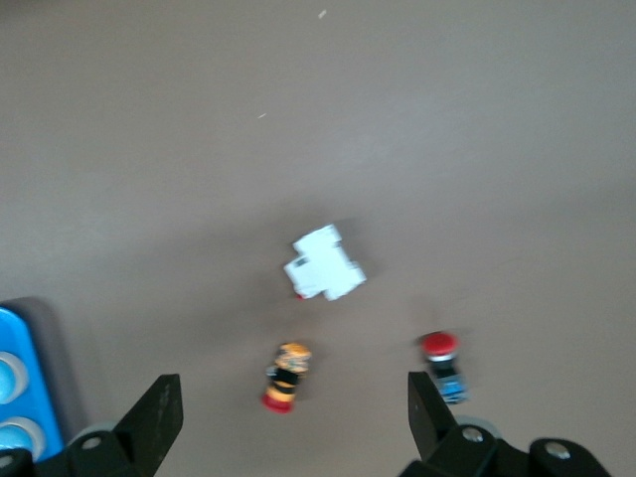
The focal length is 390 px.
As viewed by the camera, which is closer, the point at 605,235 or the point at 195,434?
the point at 605,235

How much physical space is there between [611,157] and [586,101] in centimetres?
6.9

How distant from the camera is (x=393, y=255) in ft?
1.492

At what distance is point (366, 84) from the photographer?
428mm

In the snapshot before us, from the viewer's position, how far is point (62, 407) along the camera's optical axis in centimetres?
49.2

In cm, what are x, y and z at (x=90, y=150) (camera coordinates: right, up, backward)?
(-26.8, 10.5, -44.6)

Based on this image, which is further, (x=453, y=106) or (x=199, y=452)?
(x=199, y=452)

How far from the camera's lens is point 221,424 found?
490 millimetres

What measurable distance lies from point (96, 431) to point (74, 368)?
0.462 metres

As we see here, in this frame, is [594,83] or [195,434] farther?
[195,434]

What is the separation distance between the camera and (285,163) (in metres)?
0.442

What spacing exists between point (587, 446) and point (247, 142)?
22.18 inches

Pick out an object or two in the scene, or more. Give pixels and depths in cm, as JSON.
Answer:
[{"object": "white breaker", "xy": [324, 263], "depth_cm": 42.3}]

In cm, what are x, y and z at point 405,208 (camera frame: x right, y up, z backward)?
(9.9, 3.7, -44.6)

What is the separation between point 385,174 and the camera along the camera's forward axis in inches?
17.40

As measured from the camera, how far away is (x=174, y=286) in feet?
1.527

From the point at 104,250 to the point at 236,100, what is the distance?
0.239m

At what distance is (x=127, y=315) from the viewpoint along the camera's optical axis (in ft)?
1.548
